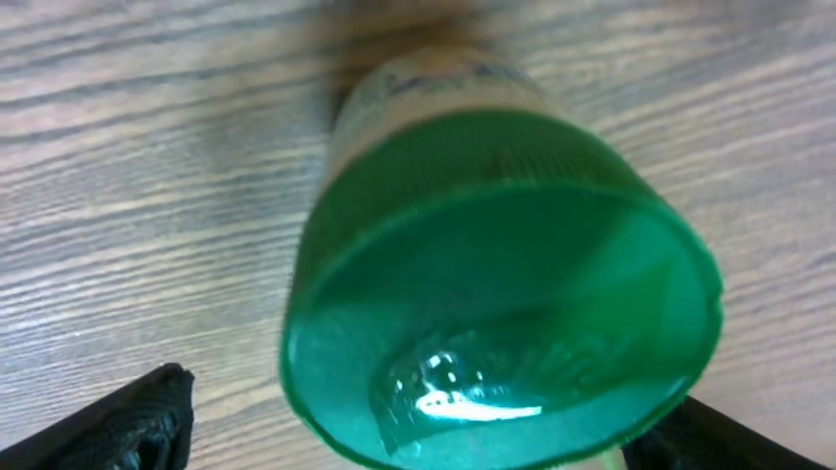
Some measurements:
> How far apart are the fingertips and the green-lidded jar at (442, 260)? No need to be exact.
5cm
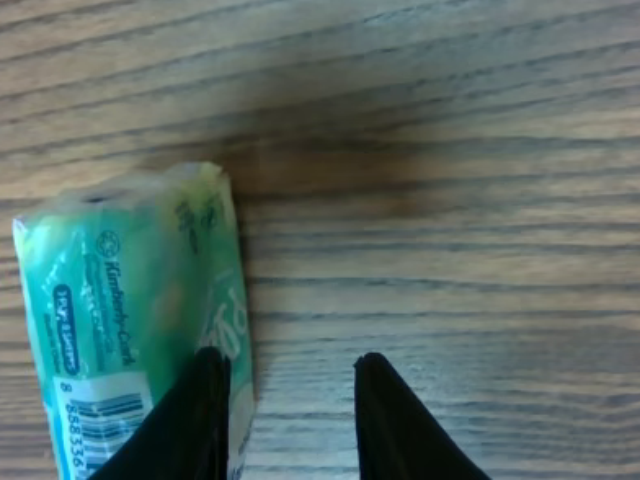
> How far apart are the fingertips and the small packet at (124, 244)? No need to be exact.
4cm
